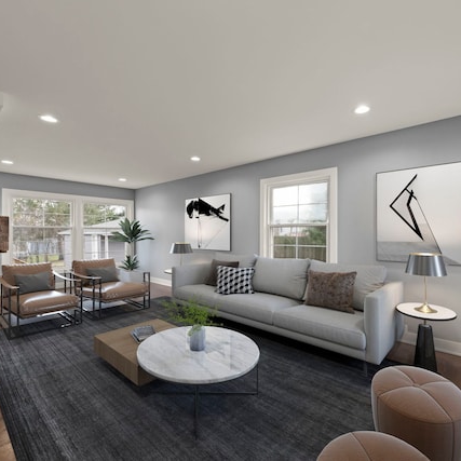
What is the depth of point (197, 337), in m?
2.172
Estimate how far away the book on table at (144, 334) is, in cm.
266.6
